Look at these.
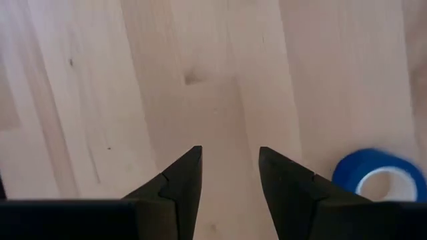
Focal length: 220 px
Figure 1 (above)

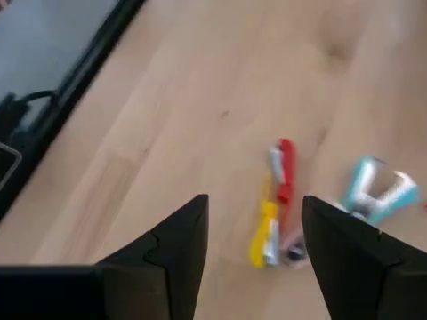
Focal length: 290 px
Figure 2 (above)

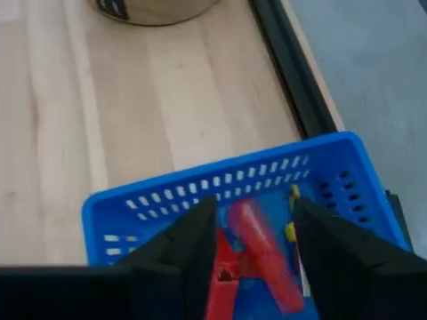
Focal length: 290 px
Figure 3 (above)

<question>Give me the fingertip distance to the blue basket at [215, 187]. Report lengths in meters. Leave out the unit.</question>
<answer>0.07</answer>
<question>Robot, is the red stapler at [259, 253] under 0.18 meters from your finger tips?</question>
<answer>Yes</answer>
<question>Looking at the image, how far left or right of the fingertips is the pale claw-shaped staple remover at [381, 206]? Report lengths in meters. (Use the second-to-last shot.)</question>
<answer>right by 0.10</answer>
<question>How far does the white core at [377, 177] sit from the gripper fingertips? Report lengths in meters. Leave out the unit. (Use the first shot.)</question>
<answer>0.16</answer>
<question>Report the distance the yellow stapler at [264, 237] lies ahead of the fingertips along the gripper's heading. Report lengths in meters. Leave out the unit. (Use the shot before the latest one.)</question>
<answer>0.09</answer>
